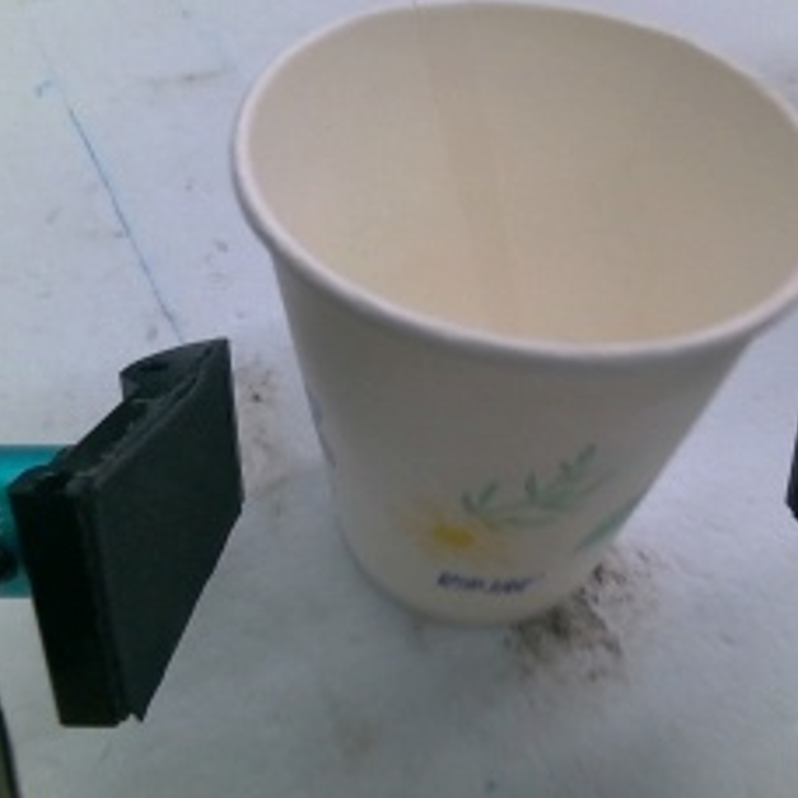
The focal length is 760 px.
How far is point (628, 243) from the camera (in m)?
0.124
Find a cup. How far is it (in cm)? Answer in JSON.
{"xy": [537, 194], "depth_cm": 12.4}
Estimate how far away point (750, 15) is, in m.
0.315
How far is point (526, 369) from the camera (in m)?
0.065
